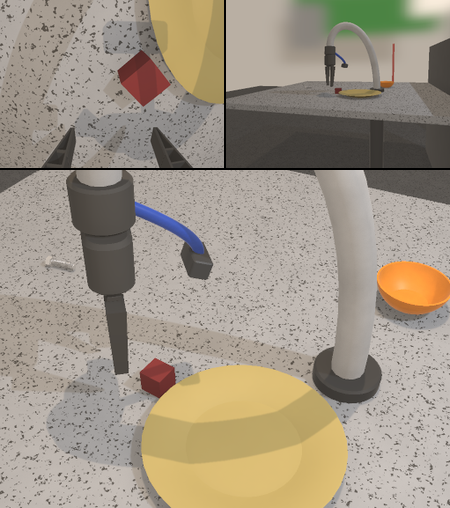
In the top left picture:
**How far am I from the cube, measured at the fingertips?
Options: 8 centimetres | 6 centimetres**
6 centimetres

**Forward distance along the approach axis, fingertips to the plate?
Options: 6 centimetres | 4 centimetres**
4 centimetres

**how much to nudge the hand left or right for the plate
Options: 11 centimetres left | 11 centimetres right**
11 centimetres right

